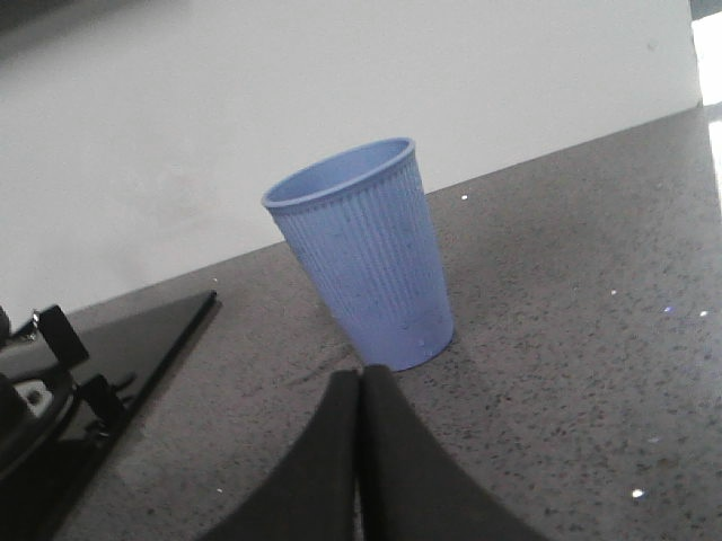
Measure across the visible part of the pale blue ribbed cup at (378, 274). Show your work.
Real span ~ 12.5 cm
Endpoints: (331, 157), (415, 365)
Apparent span = sqrt((415 - 331)**2 + (365 - 157)**2) = 224 px
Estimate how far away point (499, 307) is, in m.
0.31
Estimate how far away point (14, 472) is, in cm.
33.7
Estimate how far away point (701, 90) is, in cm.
50.0
